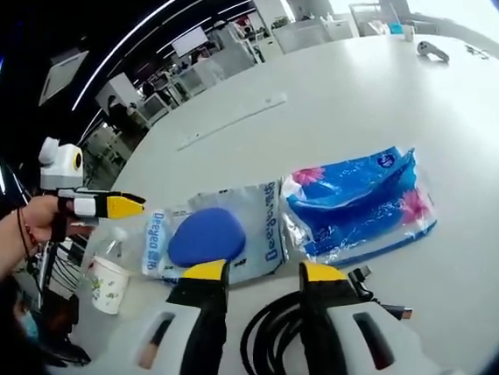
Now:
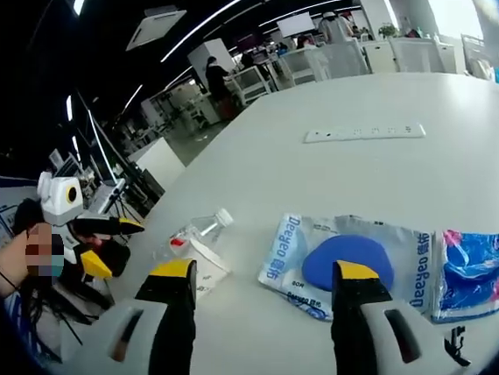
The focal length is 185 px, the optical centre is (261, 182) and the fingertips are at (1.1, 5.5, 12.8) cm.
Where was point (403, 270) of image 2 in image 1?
[254, 226]
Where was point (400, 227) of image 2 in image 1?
[244, 187]
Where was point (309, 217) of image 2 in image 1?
[169, 208]
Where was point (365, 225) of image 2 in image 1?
[212, 197]
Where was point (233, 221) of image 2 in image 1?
[126, 234]
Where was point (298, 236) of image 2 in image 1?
[164, 227]
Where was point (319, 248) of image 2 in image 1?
[178, 231]
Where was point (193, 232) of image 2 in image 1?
[99, 252]
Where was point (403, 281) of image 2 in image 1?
[256, 238]
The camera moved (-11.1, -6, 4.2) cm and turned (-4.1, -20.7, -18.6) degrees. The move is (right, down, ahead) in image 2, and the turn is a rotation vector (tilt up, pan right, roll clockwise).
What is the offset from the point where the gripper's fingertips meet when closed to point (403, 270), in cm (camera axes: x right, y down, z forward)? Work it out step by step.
Same point in image 1: (254, 226)
Lens distortion: too large to triangulate
Estimated depth ≈ 14.3 cm
Right of the camera ≈ 15.7 cm
Down from the camera ≈ 9.7 cm
Offset = (right, down, depth) − fingertips = (15.7, 9.7, 14.3) − (1.1, 5.5, 12.8) = (14.6, 4.2, 1.5) cm
Would the fingertips close on that exact spot? no
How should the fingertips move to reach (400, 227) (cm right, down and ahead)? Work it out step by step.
Same point in image 1: (244, 187)
Lens distortion: too large to triangulate
Estimated depth ≈ 18.0 cm
Right of the camera ≈ 17.5 cm
Down from the camera ≈ 5.6 cm
Offset = (right, down, depth) − fingertips = (17.5, 5.6, 18.0) − (1.1, 5.5, 12.8) = (16.4, 0.1, 5.2) cm
Would the fingertips close on that exact spot? no
